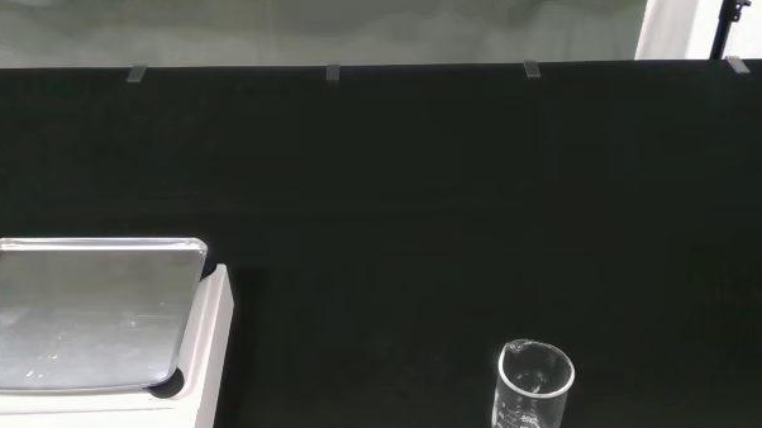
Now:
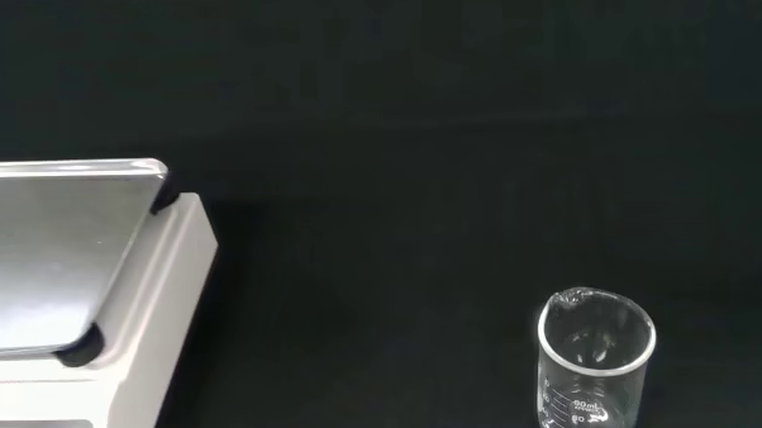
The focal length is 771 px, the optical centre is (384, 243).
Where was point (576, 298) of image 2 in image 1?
[520, 346]
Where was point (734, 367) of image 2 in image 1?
[620, 393]
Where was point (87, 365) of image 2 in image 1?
[172, 397]
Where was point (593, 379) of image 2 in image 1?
[531, 401]
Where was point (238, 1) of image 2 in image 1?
[213, 93]
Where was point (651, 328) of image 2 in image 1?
[571, 367]
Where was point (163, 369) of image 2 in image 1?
[214, 400]
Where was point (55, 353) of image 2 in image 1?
[147, 388]
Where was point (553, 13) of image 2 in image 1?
[475, 119]
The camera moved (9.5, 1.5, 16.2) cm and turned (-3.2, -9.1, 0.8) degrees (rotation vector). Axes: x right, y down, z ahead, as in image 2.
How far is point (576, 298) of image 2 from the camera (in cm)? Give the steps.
Match in image 1: (520, 346)
Lens distortion: small
With the camera's turn undone = (520, 346) rotated by (3.2, 9.1, -0.8) degrees = (651, 303)
Disparity in x = 651 − 576 = 75 px
Pixels from centre = 651 − 384 = 267 px
Depth = (focal length × move right − pixels from centre × move ahead) / disparity = (771 × 9.5 − 267 × 16.2) / 75 = (7324.5 − 4325.4) / 75 = 2999.1 / 75 = 40.0 cm
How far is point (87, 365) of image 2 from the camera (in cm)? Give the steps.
Match in image 1: (172, 397)
Lens distortion: small
With the camera's turn undone = (172, 397) rotated by (3.2, 9.1, -0.8) degrees = (302, 351)
Disparity in x = 302 − 87 = 215 px
Pixels from centre = 302 − 384 = -82 px
Depth = (focal length × move right − pixels from centre × move ahead) / disparity = (771 × 9.5 − (-82) × 16.2) / 215 = (7324.5 − (-1328.4)) / 215 = 8652.9 / 215 = 40.2 cm
